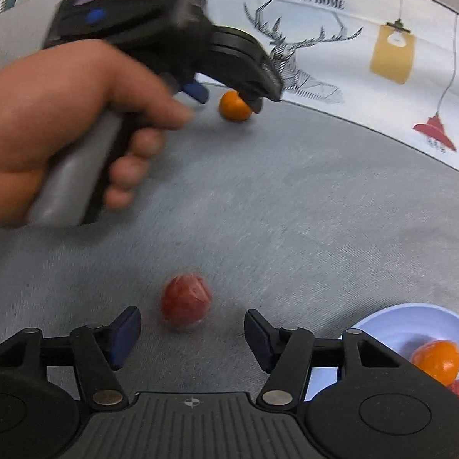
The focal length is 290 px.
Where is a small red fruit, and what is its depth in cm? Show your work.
Pixel: (186, 301)
Endpoints: (160, 308), (211, 293)
Size in the image = sqrt((211 - 160)^2 + (308 - 293)^2) = 53 px
Real size ≈ 3.0 cm
Depth = focal length * real size / size in the image = 290 * 3.0 / 53 = 16.4 cm
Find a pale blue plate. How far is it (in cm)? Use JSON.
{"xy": [388, 319], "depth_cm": 15.2}
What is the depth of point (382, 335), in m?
0.154
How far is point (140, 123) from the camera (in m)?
0.140
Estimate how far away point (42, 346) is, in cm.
8.1
